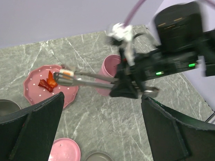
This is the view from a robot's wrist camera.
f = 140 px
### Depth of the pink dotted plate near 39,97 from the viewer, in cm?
Approximately 49.5cm.

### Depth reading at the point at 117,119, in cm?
55.4cm or so.

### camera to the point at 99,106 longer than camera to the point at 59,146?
Yes.

